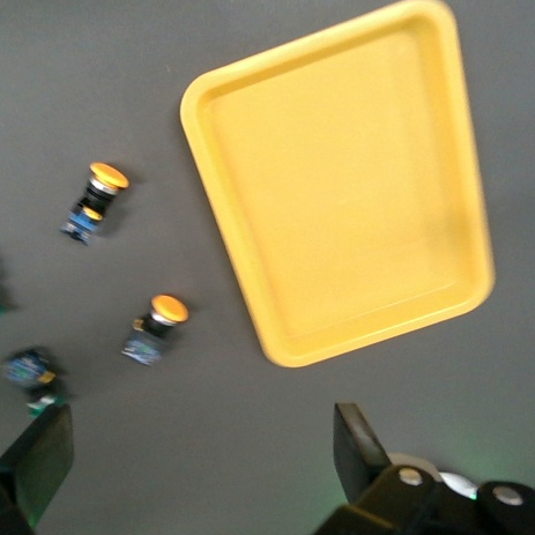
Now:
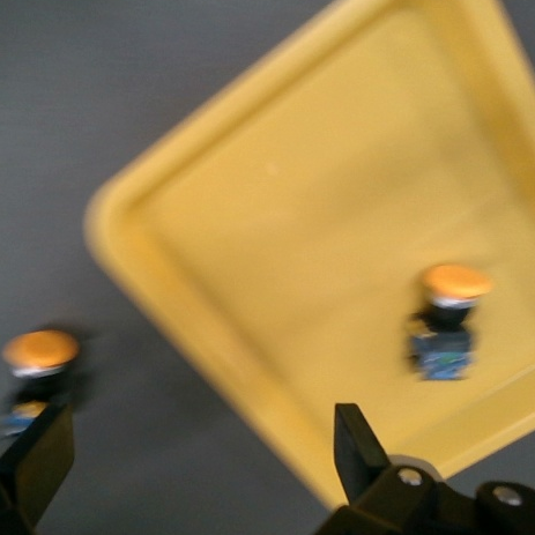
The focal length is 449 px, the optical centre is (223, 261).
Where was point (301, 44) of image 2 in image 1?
[343, 28]
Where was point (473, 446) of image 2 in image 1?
[369, 334]
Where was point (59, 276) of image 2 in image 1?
[135, 130]
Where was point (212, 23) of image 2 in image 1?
out of view
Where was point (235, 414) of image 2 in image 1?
[218, 272]
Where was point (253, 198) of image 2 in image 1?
[281, 118]
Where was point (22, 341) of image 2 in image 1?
[95, 166]
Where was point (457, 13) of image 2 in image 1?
[434, 42]
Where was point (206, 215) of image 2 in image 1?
[248, 120]
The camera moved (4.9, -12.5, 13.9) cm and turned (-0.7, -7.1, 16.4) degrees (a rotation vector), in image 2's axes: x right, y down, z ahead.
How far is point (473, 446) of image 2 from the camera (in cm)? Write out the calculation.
Match in image 1: (369, 334)
Lens distortion: small
Without the rotation = (369, 334) rotated by (0.7, 7.1, -16.4) degrees = (447, 278)
Parallax in y = 278 - 446 = -168 px
Pixels from centre = 278 - 261 = 17 px
Depth = (focal length * move down - pixels from centre * move ahead) / parallax = (449 * (-12.5) - 17 * 13.9) / (-168) = (-5612.5 - 236.3) / (-168) = -5848.8 / (-168) = 34.8 cm
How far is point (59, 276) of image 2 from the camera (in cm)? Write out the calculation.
Match in image 1: (135, 130)
Lens distortion: small
Without the rotation = (135, 130) rotated by (0.7, 7.1, -16.4) degrees = (157, 149)
Parallax in y = 149 - 276 = -127 px
Pixels from centre = 149 - 261 = -112 px
Depth = (focal length * move down - pixels from centre * move ahead) / parallax = (449 * (-12.5) - (-112) * 13.9) / (-127) = (-5612.5 - (-1556.8)) / (-127) = -4055.7 / (-127) = 31.9 cm
